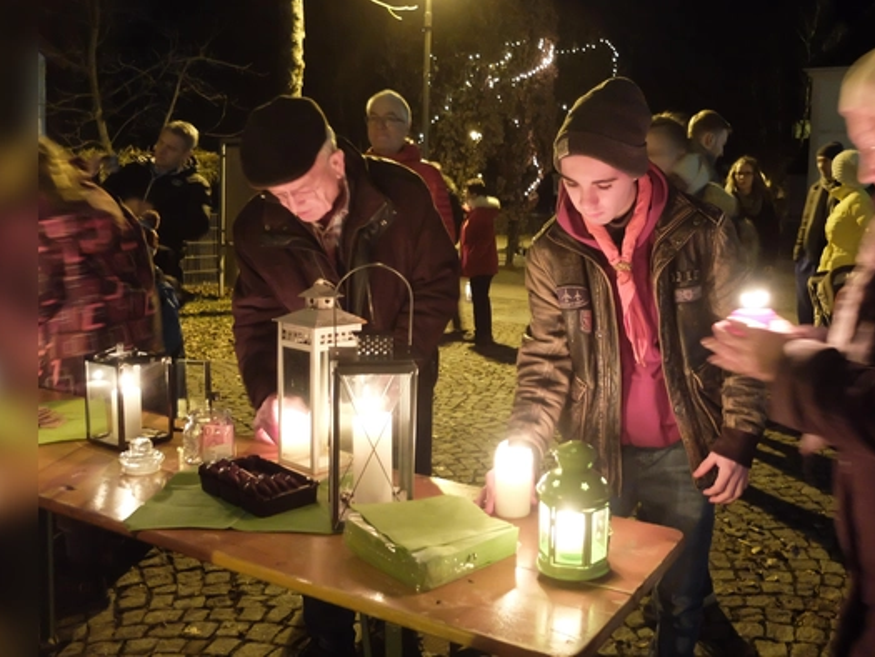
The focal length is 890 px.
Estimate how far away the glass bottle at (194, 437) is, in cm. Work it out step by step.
Endpoints: (197, 408), (190, 465)
Real span ≈ 17.6 cm
Span in the image = √((197 - 190)² + (465 - 408)²) = 57 px
Distance from the camera = focal length × real span / span in the image = 890 × 17.6 / 57 = 274.8 cm
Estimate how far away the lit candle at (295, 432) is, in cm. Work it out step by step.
Endpoints: (296, 396), (296, 465)
Real span ≈ 19.6 cm
Span in the image = 465 - 396 = 69 px
Distance from the camera = focal length × real span / span in the image = 890 × 19.6 / 69 = 252.8 cm
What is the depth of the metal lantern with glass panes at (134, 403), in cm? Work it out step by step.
Endpoints: (119, 345), (119, 449)
Real span ≈ 33.1 cm
Span in the image = 449 - 345 = 104 px
Distance from the camera = focal length × real span / span in the image = 890 × 33.1 / 104 = 283.3 cm
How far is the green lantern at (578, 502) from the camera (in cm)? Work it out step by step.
Endpoints: (574, 440), (573, 581)
Real span ≈ 30.9 cm
Span in the image = √((574 - 573)² + (581 - 440)²) = 141 px
Distance from the camera = focal length × real span / span in the image = 890 × 30.9 / 141 = 195.0 cm
